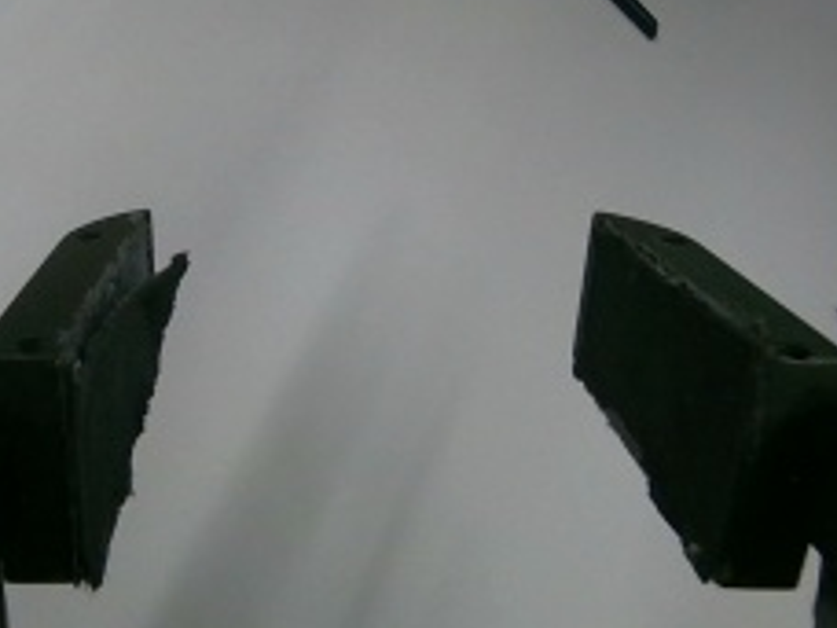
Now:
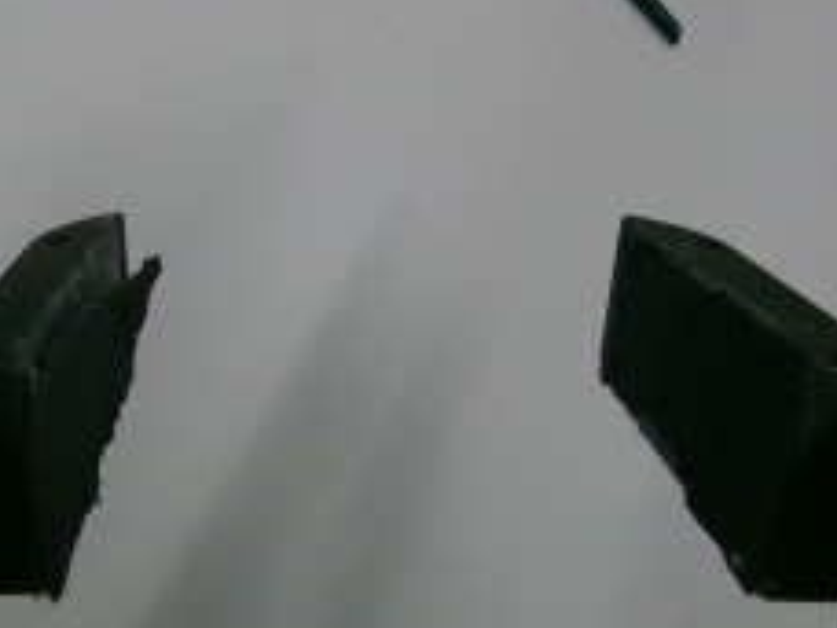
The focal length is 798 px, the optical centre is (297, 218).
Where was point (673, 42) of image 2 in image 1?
[651, 38]
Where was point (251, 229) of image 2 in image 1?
[261, 225]
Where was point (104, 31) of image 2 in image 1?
[119, 49]
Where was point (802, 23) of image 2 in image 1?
[774, 17]
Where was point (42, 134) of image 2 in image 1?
[66, 145]
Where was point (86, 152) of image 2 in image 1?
[107, 160]
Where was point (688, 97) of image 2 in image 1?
[666, 89]
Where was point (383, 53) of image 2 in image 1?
[379, 59]
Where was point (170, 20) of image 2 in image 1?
[180, 36]
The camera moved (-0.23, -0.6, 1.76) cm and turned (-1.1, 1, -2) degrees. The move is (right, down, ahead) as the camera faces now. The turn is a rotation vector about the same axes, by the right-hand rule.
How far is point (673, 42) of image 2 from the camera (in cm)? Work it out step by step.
Same point in image 1: (651, 38)
Lens distortion: small
Without the rotation = (651, 38) rotated by (1.1, -1, 2) degrees = (642, 35)
Parallax in x = 642 - 673 = -31 px
Pixels from centre = 642 - 297 = 345 px
Depth = (focal length * move right - pixels from centre * move ahead) / parallax = (798 * (-0.23) - 345 * 1.76) / (-31) = (-183.54 - 607.2) / (-31) = -790.74 / (-31) = 25.5 cm
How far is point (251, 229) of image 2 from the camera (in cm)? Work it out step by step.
Same point in image 1: (261, 225)
Lens distortion: small
Without the rotation = (261, 225) rotated by (1.1, -1, 2) degrees = (247, 208)
Parallax in y = 208 - 229 = -21 px
Pixels from centre = 208 - 218 = -10 px
Depth = (focal length * move down - pixels from centre * move ahead) / parallax = (798 * (-0.6) - (-10) * 1.76) / (-21) = (-478.8 - (-17.6)) / (-21) = -461.2 / (-21) = 22.0 cm
